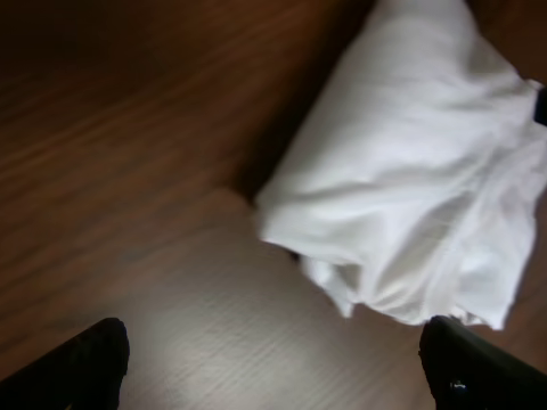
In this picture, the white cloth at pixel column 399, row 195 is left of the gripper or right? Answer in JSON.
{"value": "right"}

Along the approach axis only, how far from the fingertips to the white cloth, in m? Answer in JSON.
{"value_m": 0.127}

